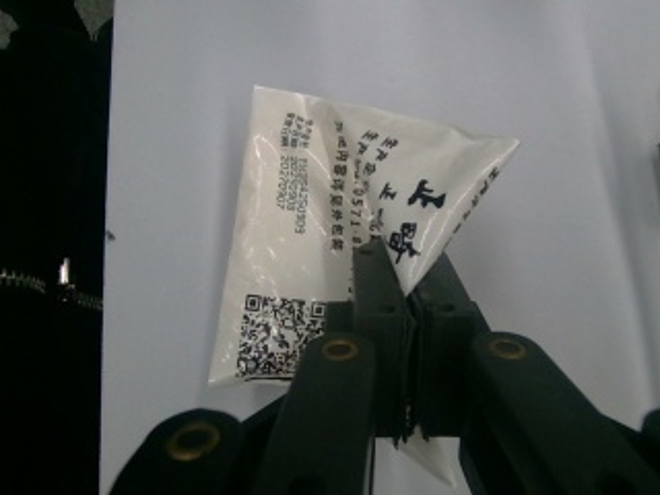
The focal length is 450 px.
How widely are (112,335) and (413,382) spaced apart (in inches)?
3.63

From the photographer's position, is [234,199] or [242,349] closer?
[242,349]

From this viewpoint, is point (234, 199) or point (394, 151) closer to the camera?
point (394, 151)

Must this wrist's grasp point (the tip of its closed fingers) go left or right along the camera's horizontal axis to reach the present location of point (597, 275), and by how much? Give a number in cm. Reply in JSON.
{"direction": "right", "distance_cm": 6.3}

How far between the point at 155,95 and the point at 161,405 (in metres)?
0.092

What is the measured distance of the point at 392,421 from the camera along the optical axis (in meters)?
0.075

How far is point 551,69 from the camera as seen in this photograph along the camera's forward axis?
0.140 meters

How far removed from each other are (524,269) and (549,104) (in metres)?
0.054

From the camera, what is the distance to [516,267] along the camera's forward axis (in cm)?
12.8

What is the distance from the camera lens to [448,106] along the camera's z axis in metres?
0.138

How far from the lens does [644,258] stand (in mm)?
127

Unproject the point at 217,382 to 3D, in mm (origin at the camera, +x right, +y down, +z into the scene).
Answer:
(-23, 28, 94)

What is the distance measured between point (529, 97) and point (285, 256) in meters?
0.099

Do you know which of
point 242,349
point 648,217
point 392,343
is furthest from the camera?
point 648,217

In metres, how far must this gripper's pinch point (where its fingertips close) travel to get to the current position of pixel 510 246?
0.042

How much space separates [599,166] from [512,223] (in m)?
0.034

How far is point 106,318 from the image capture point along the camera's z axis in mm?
131

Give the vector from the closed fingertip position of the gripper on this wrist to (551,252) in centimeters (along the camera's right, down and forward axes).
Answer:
(5.0, -0.5, 1.7)

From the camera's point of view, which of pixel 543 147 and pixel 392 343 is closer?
pixel 392 343

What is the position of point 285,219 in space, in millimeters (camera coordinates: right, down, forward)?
(-9, -6, 91)

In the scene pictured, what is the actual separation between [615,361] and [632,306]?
0.056 feet

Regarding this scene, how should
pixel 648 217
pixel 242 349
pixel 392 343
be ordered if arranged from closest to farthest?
pixel 392 343 → pixel 242 349 → pixel 648 217

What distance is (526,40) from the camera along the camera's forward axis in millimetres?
142

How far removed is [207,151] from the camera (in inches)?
5.45

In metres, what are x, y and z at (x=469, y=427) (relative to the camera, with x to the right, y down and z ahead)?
(0.022, 0.029, 0.070)

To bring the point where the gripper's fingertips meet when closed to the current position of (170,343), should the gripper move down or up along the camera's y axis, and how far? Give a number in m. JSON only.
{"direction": "down", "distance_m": 0.020}

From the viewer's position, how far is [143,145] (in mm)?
139
